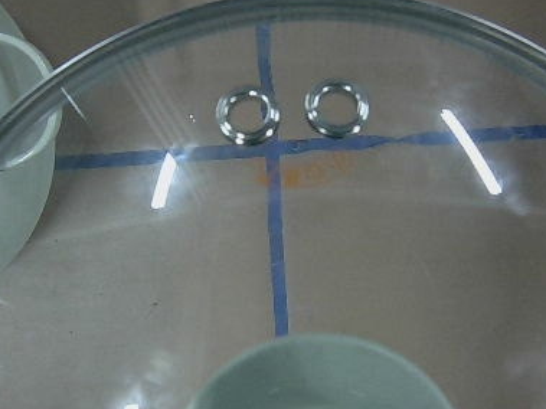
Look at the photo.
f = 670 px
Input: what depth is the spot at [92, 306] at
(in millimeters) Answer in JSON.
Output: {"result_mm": 492}
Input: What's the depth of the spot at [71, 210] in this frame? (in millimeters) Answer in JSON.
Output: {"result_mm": 481}
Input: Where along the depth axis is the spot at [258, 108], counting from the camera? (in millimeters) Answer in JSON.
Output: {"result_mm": 246}
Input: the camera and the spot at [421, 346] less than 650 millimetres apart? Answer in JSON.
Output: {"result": true}
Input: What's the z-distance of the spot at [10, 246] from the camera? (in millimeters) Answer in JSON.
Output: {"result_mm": 470}
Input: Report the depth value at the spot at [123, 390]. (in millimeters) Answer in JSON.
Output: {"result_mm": 501}
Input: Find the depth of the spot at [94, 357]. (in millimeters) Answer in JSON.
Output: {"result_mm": 497}
